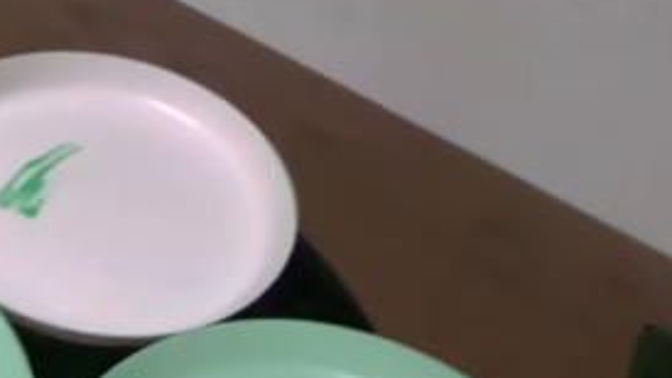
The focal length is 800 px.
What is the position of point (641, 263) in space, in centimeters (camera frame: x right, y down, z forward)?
(20.7, 4.9, 59.2)

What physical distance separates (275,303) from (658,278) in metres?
0.322

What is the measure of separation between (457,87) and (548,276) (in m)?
0.162

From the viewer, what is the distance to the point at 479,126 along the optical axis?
2.041 ft

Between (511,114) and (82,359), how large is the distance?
1.300 ft

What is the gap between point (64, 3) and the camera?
56.6cm

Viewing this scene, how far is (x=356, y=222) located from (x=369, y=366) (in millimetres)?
157

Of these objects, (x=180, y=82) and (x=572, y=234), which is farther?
(x=572, y=234)

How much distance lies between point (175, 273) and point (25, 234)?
69 millimetres

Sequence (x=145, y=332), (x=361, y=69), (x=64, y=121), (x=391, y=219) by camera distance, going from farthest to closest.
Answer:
(x=361, y=69)
(x=391, y=219)
(x=64, y=121)
(x=145, y=332)

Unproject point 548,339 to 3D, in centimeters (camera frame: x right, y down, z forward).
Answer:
(11.3, 8.1, 46.7)

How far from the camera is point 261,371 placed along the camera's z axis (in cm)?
32.4

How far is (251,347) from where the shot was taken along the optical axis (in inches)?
12.76

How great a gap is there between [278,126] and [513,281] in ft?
0.583

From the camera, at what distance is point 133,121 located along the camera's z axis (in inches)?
16.35

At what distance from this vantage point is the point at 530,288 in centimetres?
50.7

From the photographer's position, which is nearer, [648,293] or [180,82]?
[180,82]

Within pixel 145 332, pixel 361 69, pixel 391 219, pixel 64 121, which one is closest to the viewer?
pixel 145 332

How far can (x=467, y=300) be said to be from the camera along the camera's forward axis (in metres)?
0.465

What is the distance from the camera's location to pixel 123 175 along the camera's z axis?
1.275 ft

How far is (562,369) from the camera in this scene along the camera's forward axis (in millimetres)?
451

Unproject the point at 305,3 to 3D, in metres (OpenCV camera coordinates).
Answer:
(-0.025, -0.146, 0.622)

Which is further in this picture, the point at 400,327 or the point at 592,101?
the point at 592,101
